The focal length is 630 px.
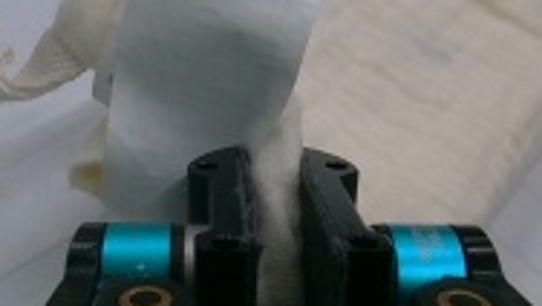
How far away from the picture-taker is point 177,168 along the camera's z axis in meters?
0.127

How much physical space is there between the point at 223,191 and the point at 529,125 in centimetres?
11.5

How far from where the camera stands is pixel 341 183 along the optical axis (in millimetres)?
107

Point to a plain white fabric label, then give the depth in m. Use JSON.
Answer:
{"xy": [206, 56], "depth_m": 0.118}

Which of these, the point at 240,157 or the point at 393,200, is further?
the point at 393,200

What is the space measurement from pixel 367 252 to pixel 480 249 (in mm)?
17

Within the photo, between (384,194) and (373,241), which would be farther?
(384,194)

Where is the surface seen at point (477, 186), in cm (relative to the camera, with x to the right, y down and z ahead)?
(5.1, 0.8, 16.3)

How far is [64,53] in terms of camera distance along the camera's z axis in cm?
15.1

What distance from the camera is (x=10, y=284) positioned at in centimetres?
12.7

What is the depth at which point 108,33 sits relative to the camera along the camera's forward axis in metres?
0.138

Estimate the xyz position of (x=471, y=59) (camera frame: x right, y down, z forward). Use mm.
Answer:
(56, -27, 186)

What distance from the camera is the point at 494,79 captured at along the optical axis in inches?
7.20

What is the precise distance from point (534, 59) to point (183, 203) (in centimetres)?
11.7

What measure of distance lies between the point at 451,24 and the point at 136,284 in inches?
5.88

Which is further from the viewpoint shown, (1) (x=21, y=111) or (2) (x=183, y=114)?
(1) (x=21, y=111)

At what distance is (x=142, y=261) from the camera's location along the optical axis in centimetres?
8.1

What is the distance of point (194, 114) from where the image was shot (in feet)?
0.404
